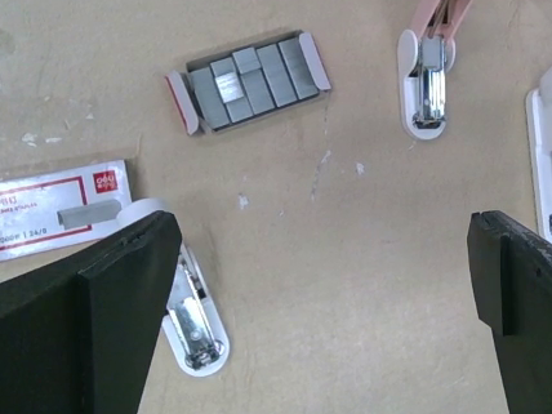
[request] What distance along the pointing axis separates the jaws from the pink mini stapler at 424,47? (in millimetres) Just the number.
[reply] 177
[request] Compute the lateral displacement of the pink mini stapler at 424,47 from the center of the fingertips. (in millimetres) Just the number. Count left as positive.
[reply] -47
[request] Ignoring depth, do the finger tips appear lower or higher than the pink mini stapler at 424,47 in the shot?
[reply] lower
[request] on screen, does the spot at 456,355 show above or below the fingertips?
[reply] below
